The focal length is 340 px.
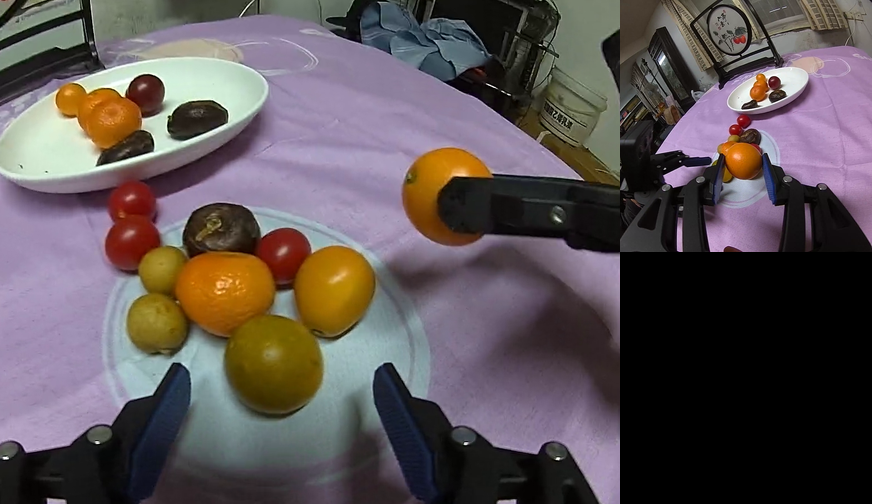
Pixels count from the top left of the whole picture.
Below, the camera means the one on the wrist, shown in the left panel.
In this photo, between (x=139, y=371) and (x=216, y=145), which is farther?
(x=216, y=145)

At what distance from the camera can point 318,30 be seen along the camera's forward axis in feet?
1.813

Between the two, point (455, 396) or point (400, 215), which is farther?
point (400, 215)

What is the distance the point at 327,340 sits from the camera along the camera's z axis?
15.7 cm

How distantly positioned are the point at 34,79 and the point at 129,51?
0.158 m

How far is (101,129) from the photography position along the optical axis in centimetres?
20.9

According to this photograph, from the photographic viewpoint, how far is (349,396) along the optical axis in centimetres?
13.9

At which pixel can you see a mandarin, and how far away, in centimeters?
(224, 292), 13.0 centimeters

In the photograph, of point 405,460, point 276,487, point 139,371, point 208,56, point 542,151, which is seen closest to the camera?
point 405,460

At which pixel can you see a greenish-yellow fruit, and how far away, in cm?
(273, 364), 11.3 cm

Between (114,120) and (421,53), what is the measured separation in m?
1.023

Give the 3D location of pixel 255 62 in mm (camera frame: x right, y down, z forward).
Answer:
(-65, -244, 388)

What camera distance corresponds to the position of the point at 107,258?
0.156 m

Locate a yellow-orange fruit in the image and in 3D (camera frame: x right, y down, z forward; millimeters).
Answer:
[335,290], at (11, 16, 142)

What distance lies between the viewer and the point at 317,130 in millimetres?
291

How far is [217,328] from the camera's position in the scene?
0.130 metres

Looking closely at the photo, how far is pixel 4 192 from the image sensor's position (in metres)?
0.195

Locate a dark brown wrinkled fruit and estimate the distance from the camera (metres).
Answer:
(221, 229), 0.170 metres

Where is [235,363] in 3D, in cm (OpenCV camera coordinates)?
(-2.6, 3.9, 11.5)

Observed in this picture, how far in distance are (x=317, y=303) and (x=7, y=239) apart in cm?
21.2

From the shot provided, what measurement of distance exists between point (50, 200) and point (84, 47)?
321 mm
